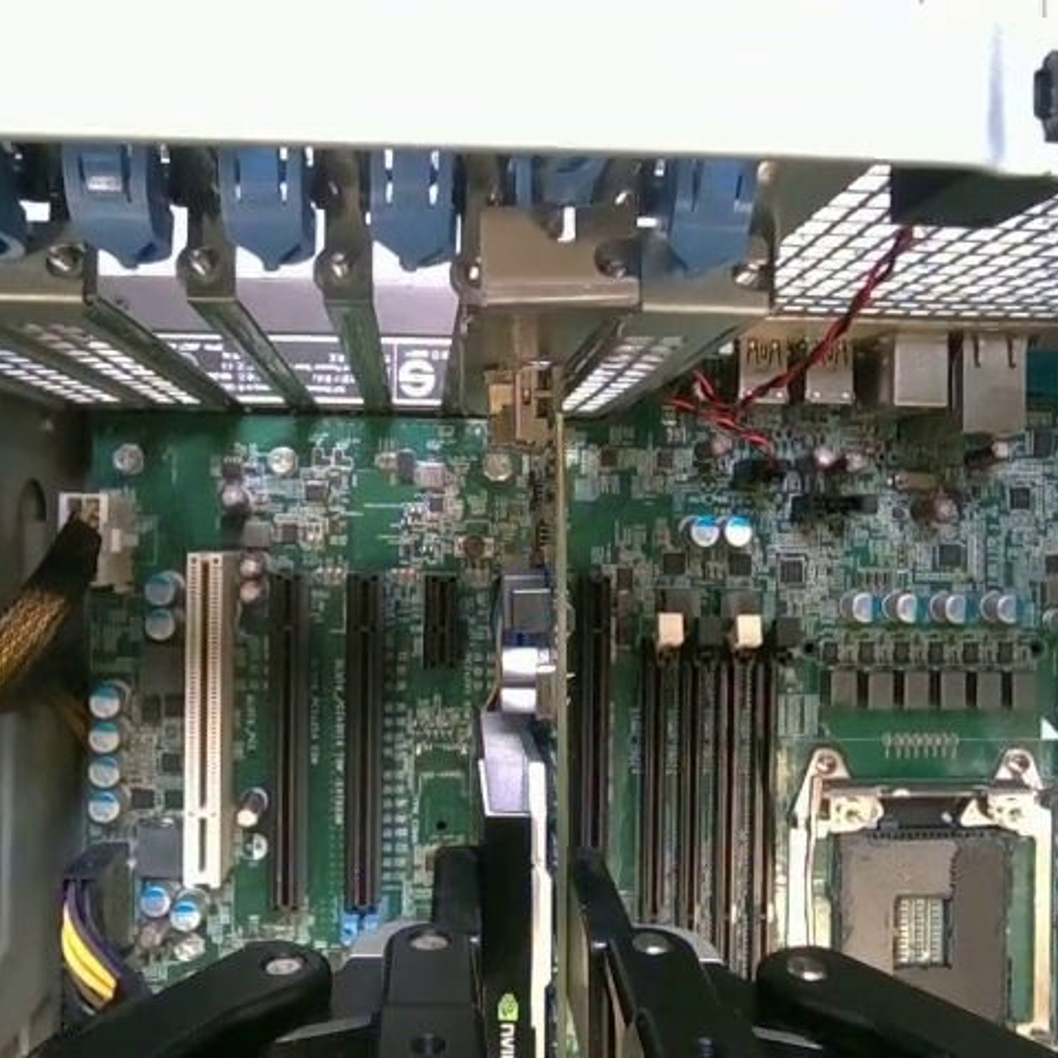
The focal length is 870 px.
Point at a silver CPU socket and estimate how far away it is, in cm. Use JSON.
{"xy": [929, 895], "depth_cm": 24.0}
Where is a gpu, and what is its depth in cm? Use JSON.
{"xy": [512, 805], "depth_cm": 12.2}
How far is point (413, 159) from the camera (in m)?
0.112
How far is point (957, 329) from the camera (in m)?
0.212
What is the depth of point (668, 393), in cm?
23.2
